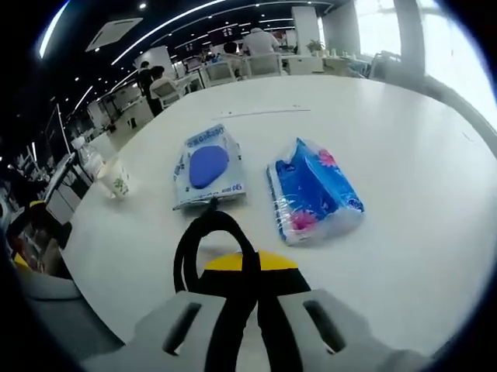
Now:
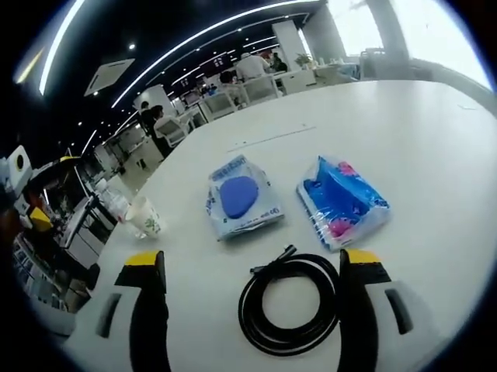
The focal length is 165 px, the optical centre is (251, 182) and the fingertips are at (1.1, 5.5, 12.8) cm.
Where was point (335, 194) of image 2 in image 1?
[307, 182]
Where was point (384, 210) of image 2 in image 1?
[356, 213]
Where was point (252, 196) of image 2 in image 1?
[221, 168]
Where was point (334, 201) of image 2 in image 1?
[304, 190]
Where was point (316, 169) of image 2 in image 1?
[292, 151]
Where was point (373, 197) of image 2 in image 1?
[349, 195]
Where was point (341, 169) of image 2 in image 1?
[320, 157]
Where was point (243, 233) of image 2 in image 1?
[201, 205]
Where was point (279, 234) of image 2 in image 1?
[236, 213]
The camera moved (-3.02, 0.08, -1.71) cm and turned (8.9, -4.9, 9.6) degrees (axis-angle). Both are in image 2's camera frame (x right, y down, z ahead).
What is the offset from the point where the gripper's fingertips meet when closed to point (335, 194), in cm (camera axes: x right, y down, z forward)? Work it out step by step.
Same point in image 1: (307, 182)
Lens distortion: too large to triangulate
Estimated depth ≈ 20.7 cm
Right of the camera ≈ 11.7 cm
Down from the camera ≈ 1.6 cm
From the fingertips = (right, down, depth) − fingertips = (11.7, 1.6, 20.7) − (1.1, 5.5, 12.8) = (10.6, -3.9, 7.9) cm
Would closing now pinch that exact spot? no
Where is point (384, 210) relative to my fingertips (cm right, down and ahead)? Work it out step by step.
Same point in image 1: (356, 213)
Lens distortion: too large to triangulate
Estimated depth ≈ 14.8 cm
Right of the camera ≈ 16.1 cm
Down from the camera ≈ 3.4 cm
From the fingertips = (right, down, depth) − fingertips = (16.1, 3.4, 14.8) − (1.1, 5.5, 12.8) = (15.0, -2.1, 2.0) cm
Would closing now pinch that exact spot? no
